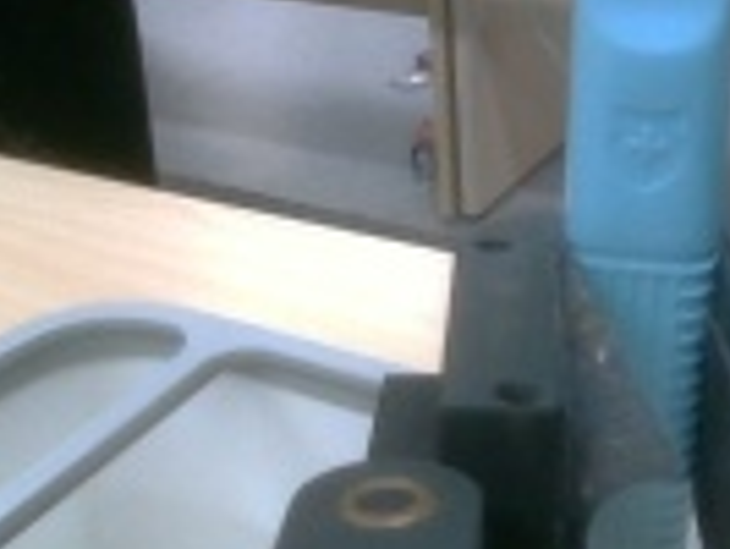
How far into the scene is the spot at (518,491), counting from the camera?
The spot at (518,491) sits about 7.3 cm away.
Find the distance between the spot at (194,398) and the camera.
It's 21.1 cm away.
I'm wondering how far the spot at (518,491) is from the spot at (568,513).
Looks like 0.4 cm.
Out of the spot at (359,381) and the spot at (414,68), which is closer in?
The spot at (359,381) is nearer.
